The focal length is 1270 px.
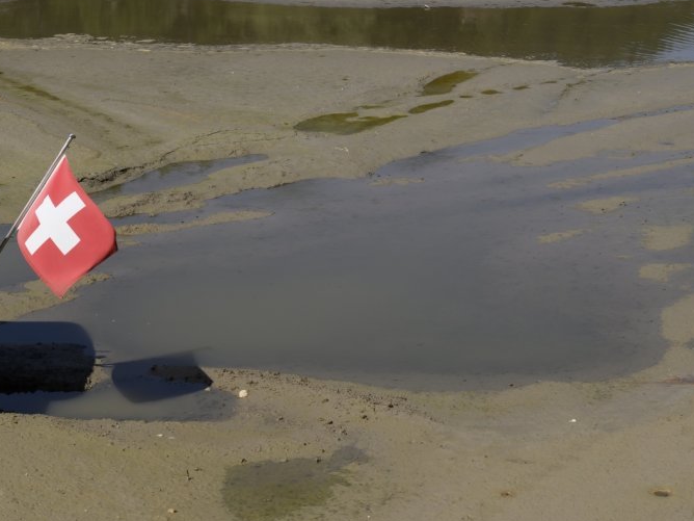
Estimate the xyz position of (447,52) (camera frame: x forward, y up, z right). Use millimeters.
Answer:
(19461, 3176, 1533)

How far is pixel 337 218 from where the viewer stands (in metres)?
13.1

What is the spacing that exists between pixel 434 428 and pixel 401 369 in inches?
43.4

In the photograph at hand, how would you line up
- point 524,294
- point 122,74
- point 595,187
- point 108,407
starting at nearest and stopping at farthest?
1. point 108,407
2. point 524,294
3. point 595,187
4. point 122,74

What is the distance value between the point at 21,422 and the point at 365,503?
256cm

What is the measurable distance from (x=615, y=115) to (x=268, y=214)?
5.95 m

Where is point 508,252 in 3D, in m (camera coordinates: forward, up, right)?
(12.54, 0.08, 1.60)

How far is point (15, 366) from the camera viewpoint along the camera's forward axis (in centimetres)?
974

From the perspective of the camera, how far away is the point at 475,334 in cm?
1083

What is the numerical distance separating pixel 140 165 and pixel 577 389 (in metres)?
6.13

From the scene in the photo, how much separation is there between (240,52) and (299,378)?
1004 centimetres

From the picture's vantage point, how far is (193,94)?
1660 cm

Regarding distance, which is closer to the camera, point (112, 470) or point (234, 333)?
point (112, 470)

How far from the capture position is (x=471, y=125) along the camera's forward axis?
52.8 ft

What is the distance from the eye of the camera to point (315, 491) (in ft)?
27.0

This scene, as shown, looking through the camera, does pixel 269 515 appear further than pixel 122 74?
No

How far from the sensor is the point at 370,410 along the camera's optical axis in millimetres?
9331

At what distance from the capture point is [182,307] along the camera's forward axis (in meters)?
11.0

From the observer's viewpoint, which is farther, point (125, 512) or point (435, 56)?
point (435, 56)

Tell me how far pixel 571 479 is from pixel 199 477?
2478 millimetres

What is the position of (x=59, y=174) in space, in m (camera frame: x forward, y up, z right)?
(8.87, 0.60, -2.01)

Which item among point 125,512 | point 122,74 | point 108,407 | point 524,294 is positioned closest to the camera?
point 125,512

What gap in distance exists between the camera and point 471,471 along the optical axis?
8.55 m
